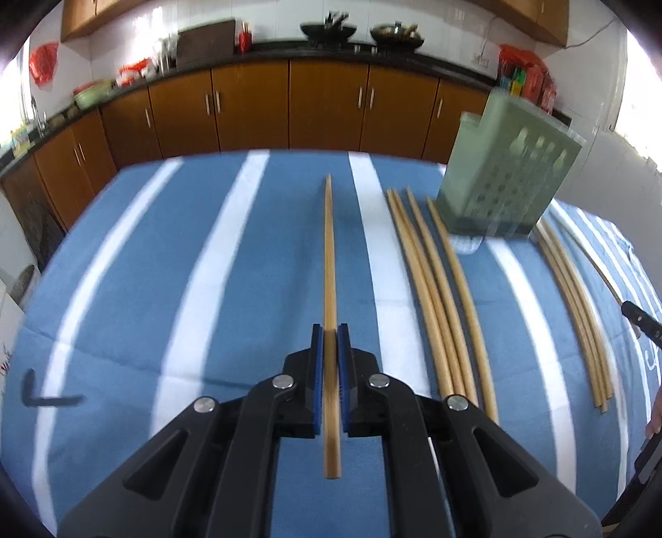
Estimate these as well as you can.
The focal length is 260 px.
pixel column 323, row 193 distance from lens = 247 mm
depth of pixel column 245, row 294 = 164 mm
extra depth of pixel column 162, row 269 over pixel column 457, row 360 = 31 mm
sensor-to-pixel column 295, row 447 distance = 105 mm
